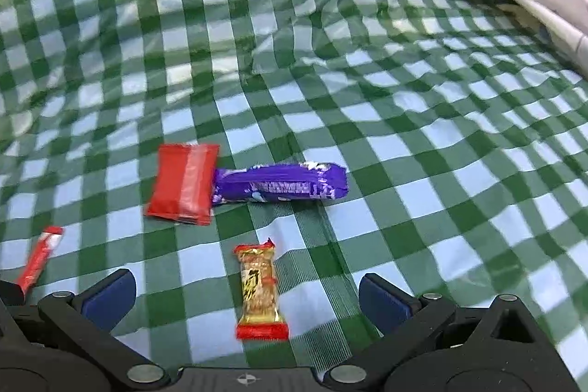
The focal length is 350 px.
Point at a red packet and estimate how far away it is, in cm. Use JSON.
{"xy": [183, 189], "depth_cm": 28.0}
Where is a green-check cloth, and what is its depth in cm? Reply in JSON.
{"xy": [62, 31], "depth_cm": 38.5}
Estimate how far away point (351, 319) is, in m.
0.191
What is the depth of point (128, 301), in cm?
11.7
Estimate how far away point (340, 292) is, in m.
0.205
